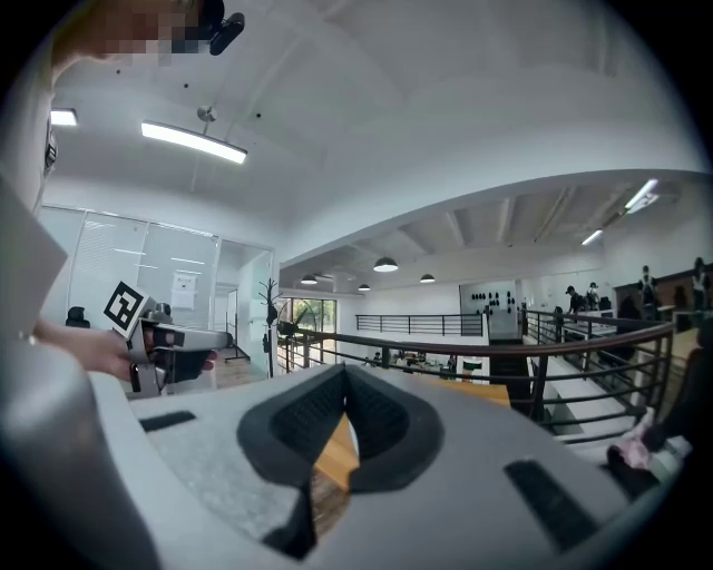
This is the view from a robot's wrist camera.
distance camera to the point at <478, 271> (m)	5.42
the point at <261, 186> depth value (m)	2.75
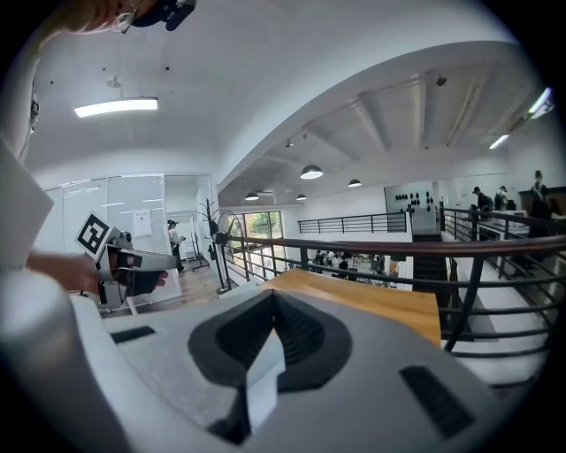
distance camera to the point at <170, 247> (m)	2.10
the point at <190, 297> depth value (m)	2.08
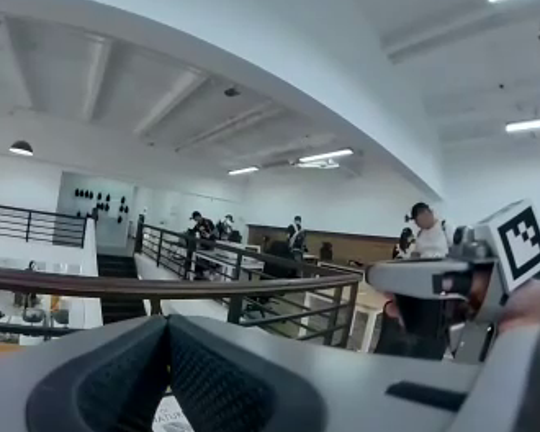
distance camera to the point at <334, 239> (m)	6.57
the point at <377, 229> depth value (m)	5.91
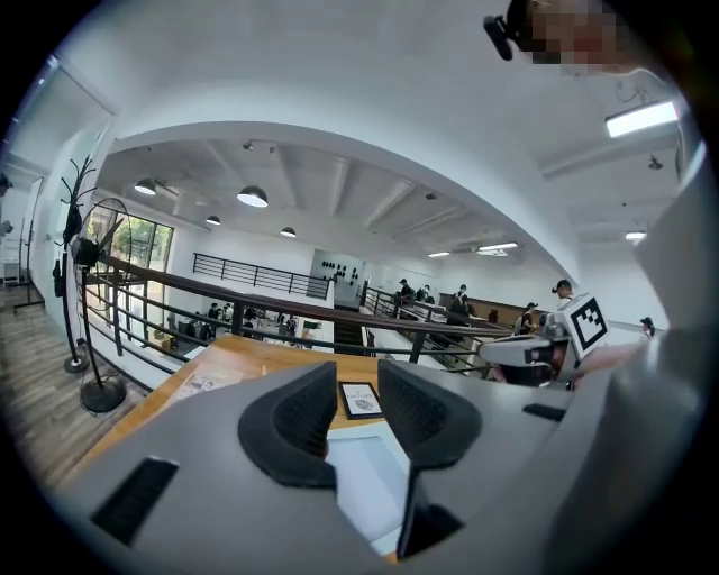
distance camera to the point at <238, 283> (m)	5.90
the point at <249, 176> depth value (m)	3.88
